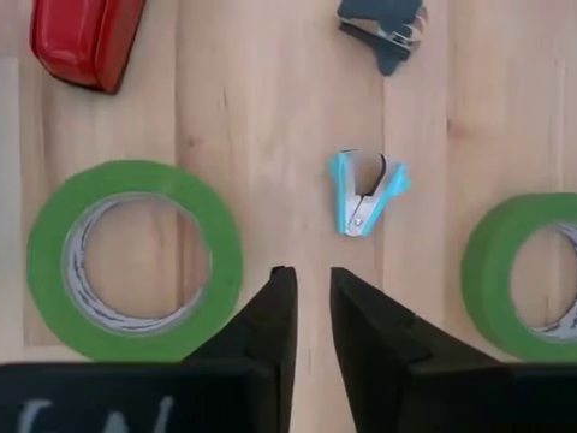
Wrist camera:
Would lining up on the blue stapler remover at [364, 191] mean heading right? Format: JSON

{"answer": true}

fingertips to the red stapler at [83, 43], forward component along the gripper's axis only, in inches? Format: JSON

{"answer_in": 4.6}

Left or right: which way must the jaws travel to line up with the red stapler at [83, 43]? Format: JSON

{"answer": "left"}

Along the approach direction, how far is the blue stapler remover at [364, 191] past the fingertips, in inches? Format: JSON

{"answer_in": 6.2}

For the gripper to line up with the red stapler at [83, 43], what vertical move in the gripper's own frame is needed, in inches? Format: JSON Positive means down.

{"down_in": -2.9}

